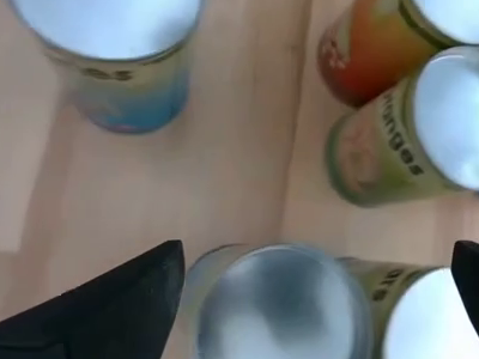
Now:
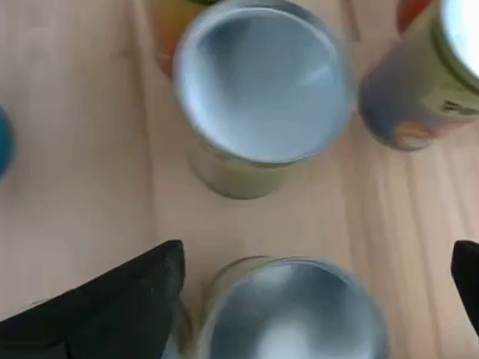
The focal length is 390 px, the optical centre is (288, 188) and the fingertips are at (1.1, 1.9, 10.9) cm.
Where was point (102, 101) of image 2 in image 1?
[265, 85]
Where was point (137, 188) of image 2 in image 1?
[275, 174]
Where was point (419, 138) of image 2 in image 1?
out of view
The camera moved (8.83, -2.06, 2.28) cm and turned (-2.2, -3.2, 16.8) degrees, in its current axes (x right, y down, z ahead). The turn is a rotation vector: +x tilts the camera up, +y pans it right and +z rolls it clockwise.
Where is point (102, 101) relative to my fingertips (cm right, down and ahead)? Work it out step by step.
Same point in image 1: (265, 85)
Lens distortion: small
Corrected for the turn = (265, 85) rotated by (2.2, 3.2, -16.8) degrees = (255, 77)
Parallax in x = 255 − 102 = 153 px
Pixels from centre = 255 − 288 = -33 px
Depth = (focal length × move right − pixels from centre × move ahead) / parallax = (390 × 8.83 − (-33) × 2.28) / 153 = (3443.7 − (-75.24)) / 153 = 3518.94 / 153 = 23.0 cm
Right of the camera = (x − centre x) × depth / focal length = (102 − 288) × 23.0 / 390 = -11.0 cm
Down from the camera = (y − centre y) × depth / focal length = (101 − 188) × 23.0 / 390 = -5.1 cm
Offset = (right, down, depth) − fingertips = (-11.0, -5.1, 23.0) − (1.1, 1.9, 10.9) = (-12.1, -7.0, 12.1) cm
Would the fingertips close on that exact spot? no
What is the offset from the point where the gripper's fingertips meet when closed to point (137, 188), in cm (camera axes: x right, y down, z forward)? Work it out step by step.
Same point in image 1: (275, 174)
Lens distortion: small
Corrected for the turn = (275, 174) rotated by (2.2, 3.2, -16.8) degrees = (291, 160)
Parallax in x = 291 − 137 = 154 px
Pixels from centre = 291 − 288 = 3 px
Depth = (focal length × move right − pixels from centre × move ahead) / parallax = (390 × 8.83 − 3 × 2.28) / 154 = (3443.7 − 6.84) / 154 = 3436.86 / 154 = 22.3 cm
Right of the camera = (x − centre x) × depth / focal length = (137 − 288) × 22.3 / 390 = -8.6 cm
Down from the camera = (y − centre y) × depth / focal length = (188 − 188) × 22.3 / 390 = 0.0 cm
Offset = (right, down, depth) − fingertips = (-8.6, 0.0, 22.3) − (1.1, 1.9, 10.9) = (-9.7, -1.9, 11.4) cm
Would the fingertips close on that exact spot? no
